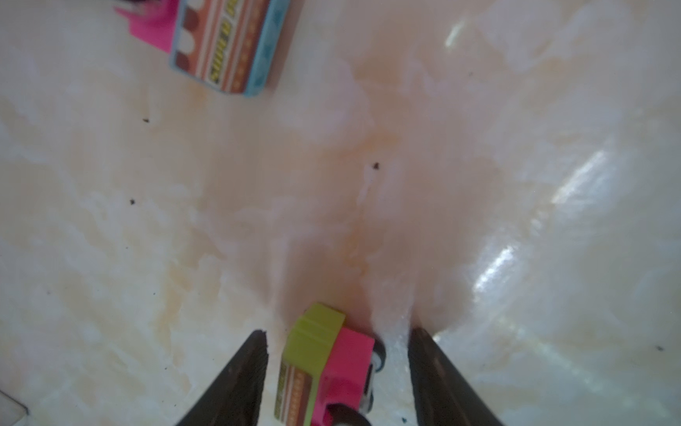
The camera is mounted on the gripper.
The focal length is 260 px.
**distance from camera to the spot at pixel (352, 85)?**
The depth is 72 mm.

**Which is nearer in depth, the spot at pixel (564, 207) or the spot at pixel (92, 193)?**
The spot at pixel (564, 207) is closer to the camera.

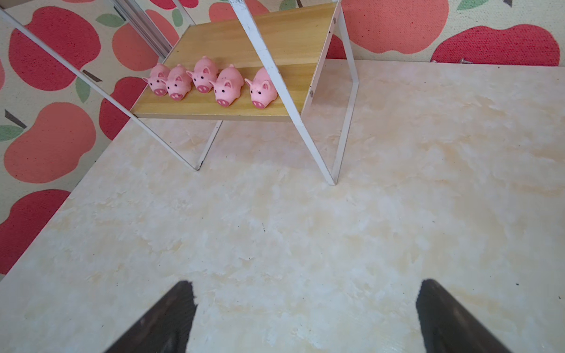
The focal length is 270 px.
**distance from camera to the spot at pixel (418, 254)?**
The depth is 329 mm.

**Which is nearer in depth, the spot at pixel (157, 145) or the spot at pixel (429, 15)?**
The spot at pixel (429, 15) is closer to the camera.

